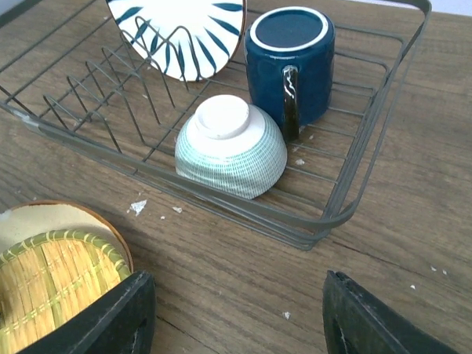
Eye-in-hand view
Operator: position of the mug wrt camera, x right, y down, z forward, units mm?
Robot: (50, -122, 267)
